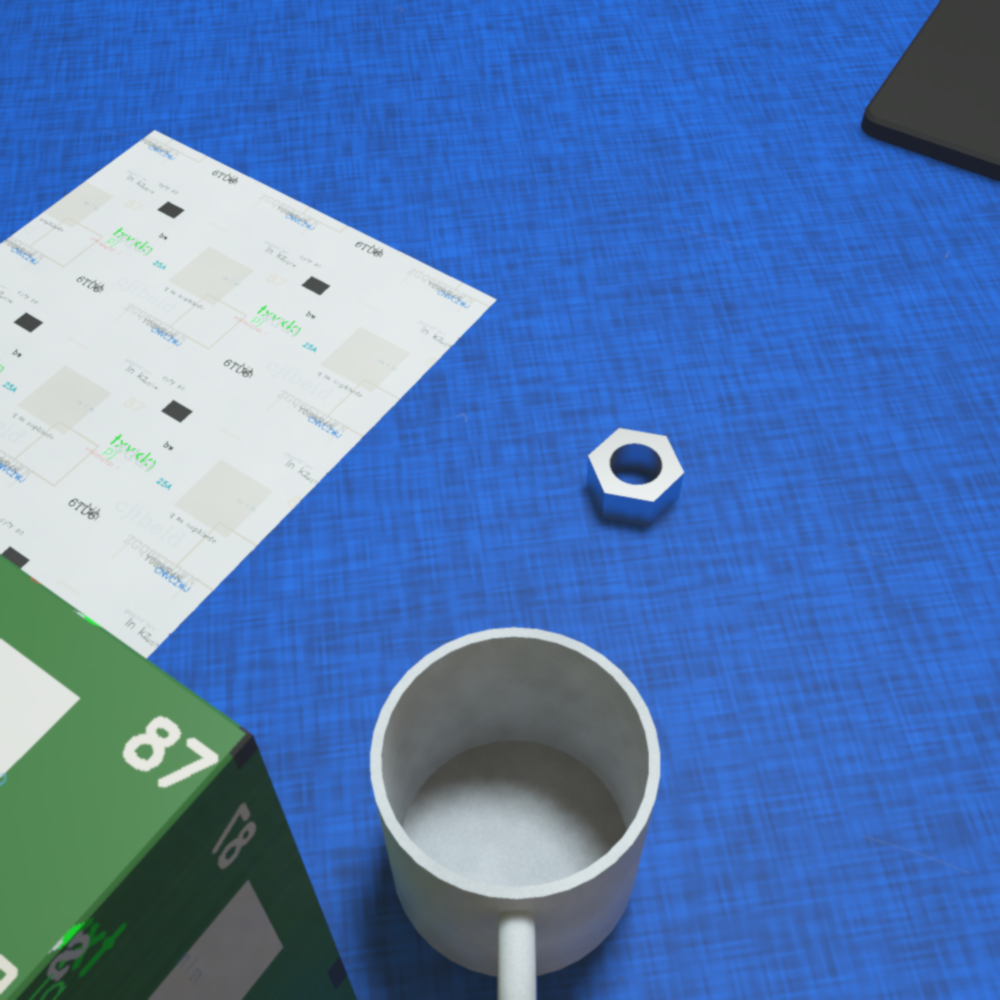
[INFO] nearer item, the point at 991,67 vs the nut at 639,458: The nut at 639,458
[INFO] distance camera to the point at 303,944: 28.8 cm
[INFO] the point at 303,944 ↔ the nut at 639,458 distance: 25.0 cm
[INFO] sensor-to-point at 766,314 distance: 53.8 cm
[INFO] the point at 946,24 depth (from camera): 64.5 cm
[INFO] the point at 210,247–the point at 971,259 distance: 34.9 cm
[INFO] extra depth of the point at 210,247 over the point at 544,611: 11.5 cm
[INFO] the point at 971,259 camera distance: 55.8 cm
